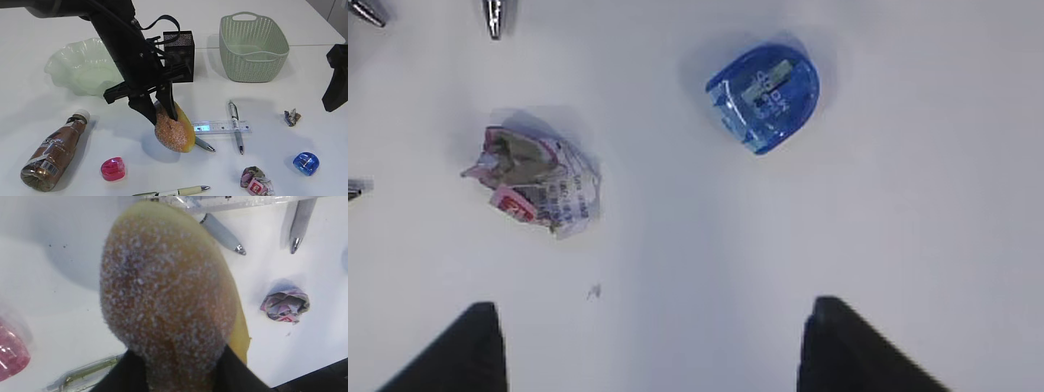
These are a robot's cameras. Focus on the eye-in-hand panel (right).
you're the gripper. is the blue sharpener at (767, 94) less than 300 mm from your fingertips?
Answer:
yes
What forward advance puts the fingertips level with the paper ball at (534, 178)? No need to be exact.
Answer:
roughly 164 mm
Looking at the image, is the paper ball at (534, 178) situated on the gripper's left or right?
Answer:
left
